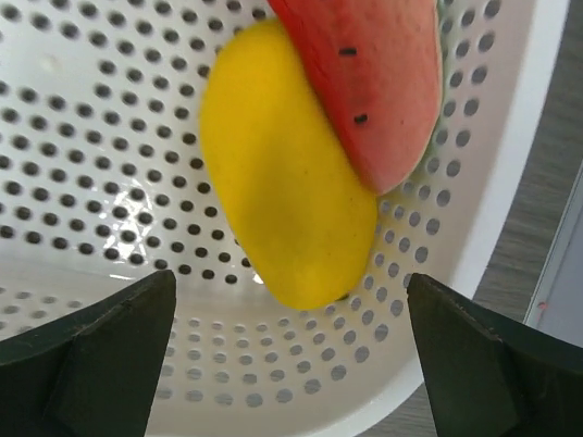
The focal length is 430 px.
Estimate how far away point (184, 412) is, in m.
0.15
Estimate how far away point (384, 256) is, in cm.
18.7
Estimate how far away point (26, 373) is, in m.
0.07
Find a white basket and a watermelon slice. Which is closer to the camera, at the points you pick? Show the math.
White basket: at (79, 189), depth: about 20.0 cm
Watermelon slice: at (362, 26), depth: about 14.8 cm
Depths: 14.8 < 20.0
Closer: watermelon slice
